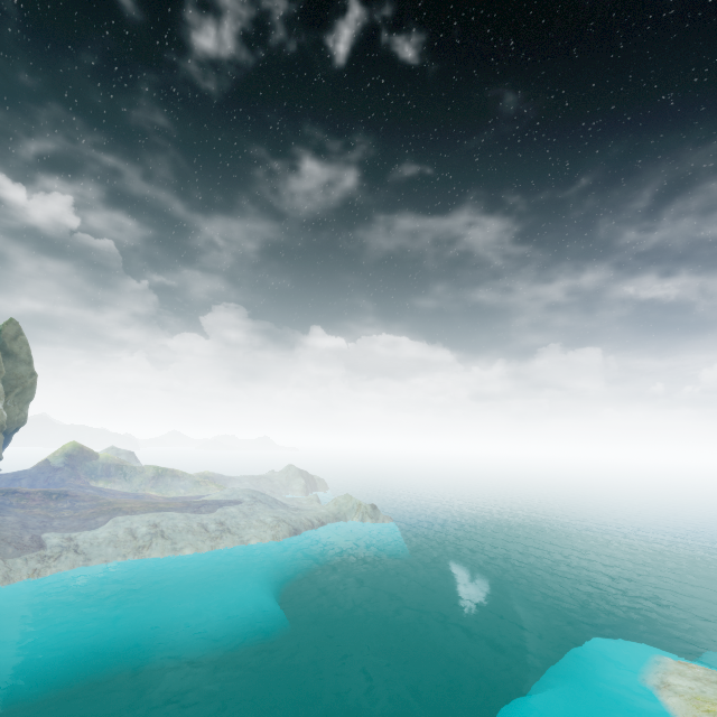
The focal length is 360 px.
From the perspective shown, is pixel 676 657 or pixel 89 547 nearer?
pixel 676 657

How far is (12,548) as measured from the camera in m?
32.4

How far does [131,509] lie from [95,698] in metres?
22.2

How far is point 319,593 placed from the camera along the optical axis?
46.8m

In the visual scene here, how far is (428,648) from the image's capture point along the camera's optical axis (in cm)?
4006

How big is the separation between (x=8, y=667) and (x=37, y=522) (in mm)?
18125

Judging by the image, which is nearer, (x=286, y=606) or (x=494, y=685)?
(x=494, y=685)

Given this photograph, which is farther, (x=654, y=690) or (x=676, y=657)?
(x=676, y=657)

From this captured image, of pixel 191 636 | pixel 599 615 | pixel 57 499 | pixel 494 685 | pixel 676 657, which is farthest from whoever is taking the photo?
pixel 599 615

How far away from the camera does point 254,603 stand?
32.2 meters

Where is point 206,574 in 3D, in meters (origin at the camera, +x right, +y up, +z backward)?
(-15.52, -22.05, -36.66)

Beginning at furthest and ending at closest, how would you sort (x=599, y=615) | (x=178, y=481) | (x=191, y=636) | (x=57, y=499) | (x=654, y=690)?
(x=178, y=481) → (x=599, y=615) → (x=57, y=499) → (x=191, y=636) → (x=654, y=690)

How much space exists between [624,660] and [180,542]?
40637 mm

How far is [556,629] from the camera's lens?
154ft

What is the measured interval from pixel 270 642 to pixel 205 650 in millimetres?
5301

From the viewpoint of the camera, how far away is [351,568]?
53719mm

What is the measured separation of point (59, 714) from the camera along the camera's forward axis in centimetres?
2330

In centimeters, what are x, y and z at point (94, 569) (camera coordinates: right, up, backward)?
(-2516, -2014, -3419)

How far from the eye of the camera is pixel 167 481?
6638 centimetres

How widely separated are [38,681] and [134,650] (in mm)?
5483

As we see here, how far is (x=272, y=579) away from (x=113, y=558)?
1616 centimetres

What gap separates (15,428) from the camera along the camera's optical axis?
5169 centimetres

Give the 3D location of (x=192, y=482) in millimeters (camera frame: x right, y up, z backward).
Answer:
(-31643, -23546, -68188)
